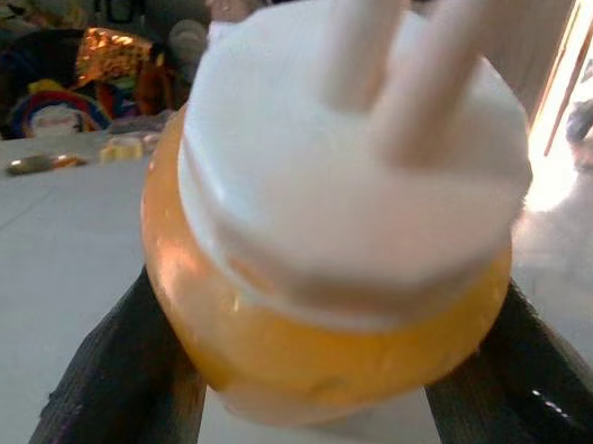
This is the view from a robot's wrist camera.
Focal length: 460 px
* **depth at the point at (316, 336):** 6 centimeters
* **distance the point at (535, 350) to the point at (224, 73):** 6 centimeters
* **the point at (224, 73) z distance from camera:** 6 centimeters
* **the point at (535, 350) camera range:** 6 centimeters
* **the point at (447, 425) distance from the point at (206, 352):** 4 centimeters
